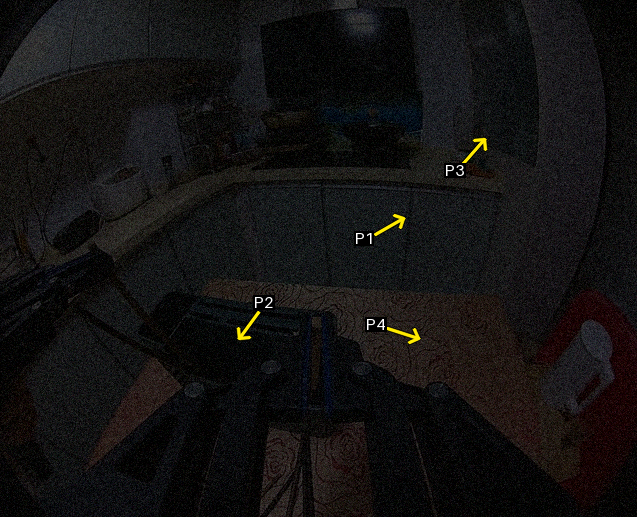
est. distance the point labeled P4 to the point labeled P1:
684 mm.
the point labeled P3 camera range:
898 mm.
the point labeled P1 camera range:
949 mm.
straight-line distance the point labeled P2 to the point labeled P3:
1327 mm.
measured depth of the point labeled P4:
367 mm.
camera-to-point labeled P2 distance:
220 mm.
